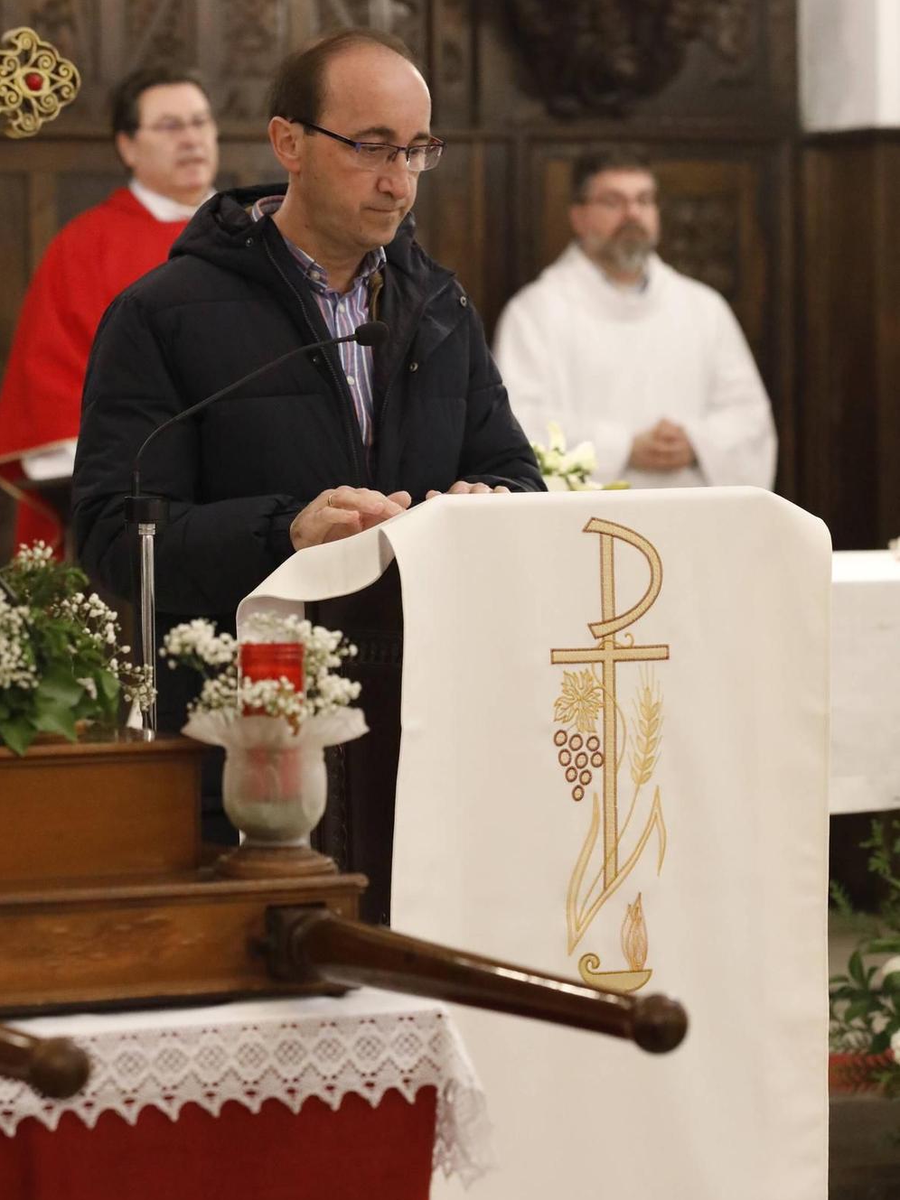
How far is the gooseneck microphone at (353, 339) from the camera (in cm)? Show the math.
Edges: (132, 474), (375, 319)
Real size across the view: about 37.1 cm
Apparent size = sqrt((375 - 132)^2 + (474 - 319)^2) = 288 px
Focal length: about 5380 px
Depth = focal length * real size / apparent size = 5380 * 37.1 / 288 = 693.0 cm
